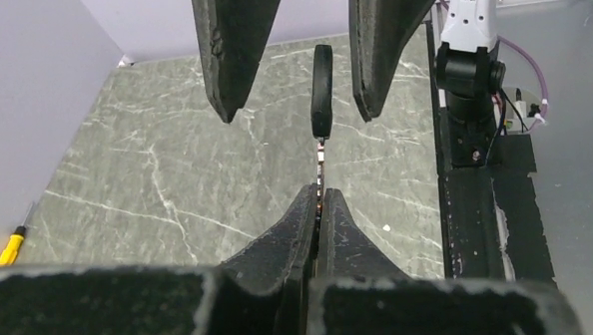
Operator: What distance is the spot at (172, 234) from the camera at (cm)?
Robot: 69.2 cm
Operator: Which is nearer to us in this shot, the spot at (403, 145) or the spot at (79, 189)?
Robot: the spot at (403, 145)
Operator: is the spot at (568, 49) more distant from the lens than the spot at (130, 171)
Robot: no
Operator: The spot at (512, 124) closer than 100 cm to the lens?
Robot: yes
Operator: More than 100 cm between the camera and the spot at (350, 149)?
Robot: no
